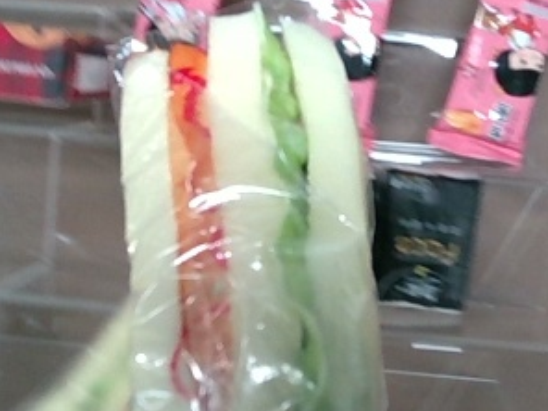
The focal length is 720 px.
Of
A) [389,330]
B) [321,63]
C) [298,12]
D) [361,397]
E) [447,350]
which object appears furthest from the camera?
[447,350]

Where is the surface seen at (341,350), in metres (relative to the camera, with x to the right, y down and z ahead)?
(0.011, 0.023, 0.117)

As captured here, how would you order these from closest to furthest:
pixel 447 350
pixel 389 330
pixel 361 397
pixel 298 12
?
pixel 361 397 → pixel 389 330 → pixel 298 12 → pixel 447 350

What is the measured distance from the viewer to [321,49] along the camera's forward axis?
0.493 ft

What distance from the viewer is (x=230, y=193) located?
132mm

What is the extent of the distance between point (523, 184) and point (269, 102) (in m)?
0.382

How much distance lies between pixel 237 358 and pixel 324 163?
0.040 meters

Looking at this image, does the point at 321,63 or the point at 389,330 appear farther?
the point at 389,330

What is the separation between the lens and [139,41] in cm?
43.4

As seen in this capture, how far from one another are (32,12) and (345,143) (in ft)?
1.405

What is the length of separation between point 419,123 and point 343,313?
15.13 inches

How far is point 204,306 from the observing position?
0.397 ft

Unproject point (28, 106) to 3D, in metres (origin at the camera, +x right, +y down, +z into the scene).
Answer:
(-0.172, -0.070, 0.512)

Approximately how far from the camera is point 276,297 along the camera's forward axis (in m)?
0.120

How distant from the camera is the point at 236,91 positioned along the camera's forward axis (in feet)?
0.472

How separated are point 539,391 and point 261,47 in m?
0.432

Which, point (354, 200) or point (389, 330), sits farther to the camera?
point (389, 330)

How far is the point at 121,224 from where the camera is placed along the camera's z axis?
514 mm

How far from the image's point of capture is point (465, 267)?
37.9cm

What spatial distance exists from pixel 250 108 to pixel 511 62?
12.33 inches

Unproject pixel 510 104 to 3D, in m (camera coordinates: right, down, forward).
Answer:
(0.141, -0.060, 0.415)

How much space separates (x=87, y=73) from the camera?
1.396ft

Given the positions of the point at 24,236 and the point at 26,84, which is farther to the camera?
the point at 24,236
